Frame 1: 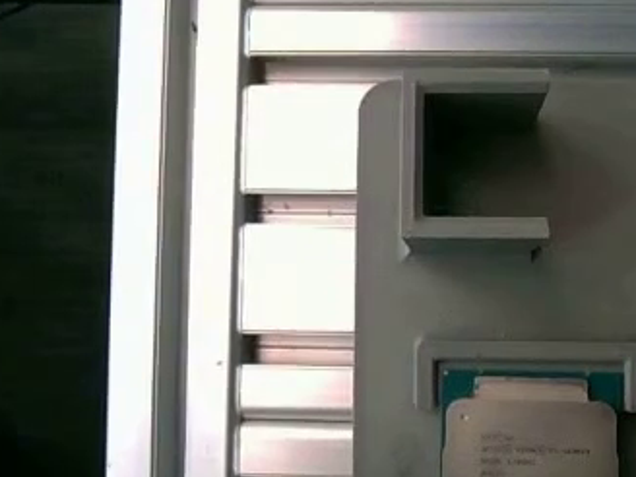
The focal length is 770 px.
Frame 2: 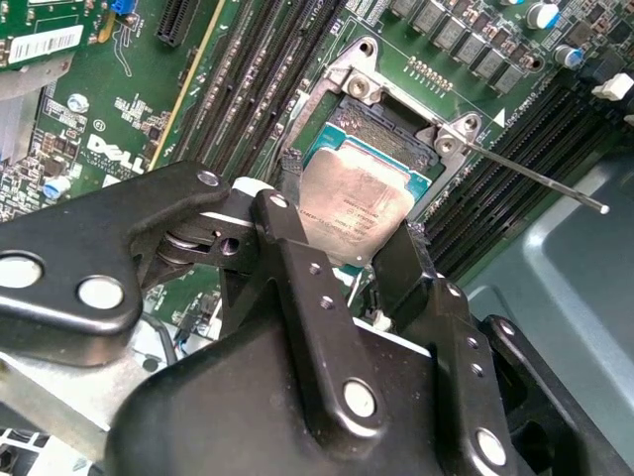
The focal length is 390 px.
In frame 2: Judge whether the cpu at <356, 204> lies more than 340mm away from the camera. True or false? false
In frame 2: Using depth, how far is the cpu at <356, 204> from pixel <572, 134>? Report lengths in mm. 106mm or so.
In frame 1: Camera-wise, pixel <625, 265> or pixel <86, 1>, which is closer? Pixel <625, 265> is closer.
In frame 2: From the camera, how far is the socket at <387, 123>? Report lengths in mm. Looks like 168mm.
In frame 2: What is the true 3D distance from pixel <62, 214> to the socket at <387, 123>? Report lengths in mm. 133mm or so.
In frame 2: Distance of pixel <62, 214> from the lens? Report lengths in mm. The depth is 68mm.
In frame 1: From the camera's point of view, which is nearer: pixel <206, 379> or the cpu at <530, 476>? The nearer one is the cpu at <530, 476>.
